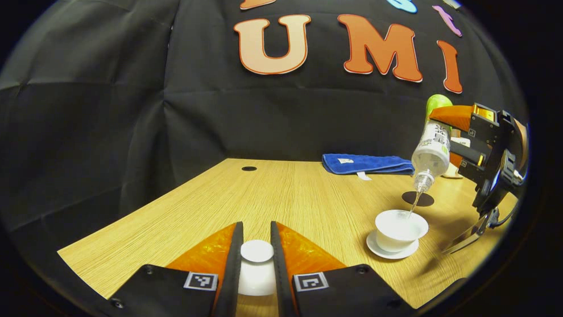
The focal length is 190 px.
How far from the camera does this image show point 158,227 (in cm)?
24.1

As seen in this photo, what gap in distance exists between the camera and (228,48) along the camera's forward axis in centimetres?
58.8

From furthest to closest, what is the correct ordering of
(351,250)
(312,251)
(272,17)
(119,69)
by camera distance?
(272,17), (119,69), (351,250), (312,251)

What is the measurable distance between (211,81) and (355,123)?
60.9cm

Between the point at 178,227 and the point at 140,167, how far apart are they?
1.420 feet

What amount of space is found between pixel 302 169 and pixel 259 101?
341 millimetres

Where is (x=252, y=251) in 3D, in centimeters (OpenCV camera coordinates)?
(-1.7, 7.0, 10.4)

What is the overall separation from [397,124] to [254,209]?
26.06 inches

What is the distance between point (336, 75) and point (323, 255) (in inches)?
27.16

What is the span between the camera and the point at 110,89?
1.088 feet

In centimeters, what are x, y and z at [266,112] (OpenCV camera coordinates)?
(-5.4, -20.3, 68.4)

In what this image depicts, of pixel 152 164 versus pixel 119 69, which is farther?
pixel 152 164

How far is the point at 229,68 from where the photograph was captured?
619 mm

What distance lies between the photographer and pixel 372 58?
0.552 metres

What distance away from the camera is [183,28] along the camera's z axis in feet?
1.716

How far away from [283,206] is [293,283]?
32.0cm

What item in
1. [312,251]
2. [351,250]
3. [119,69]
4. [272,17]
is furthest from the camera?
[272,17]

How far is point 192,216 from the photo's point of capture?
301 millimetres

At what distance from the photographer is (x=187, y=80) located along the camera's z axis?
61.7 cm

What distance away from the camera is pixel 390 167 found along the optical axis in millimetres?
591

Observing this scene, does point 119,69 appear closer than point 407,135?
Yes

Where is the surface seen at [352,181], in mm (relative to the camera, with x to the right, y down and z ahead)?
(233, 85, 556)

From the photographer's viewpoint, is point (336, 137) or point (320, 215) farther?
point (336, 137)
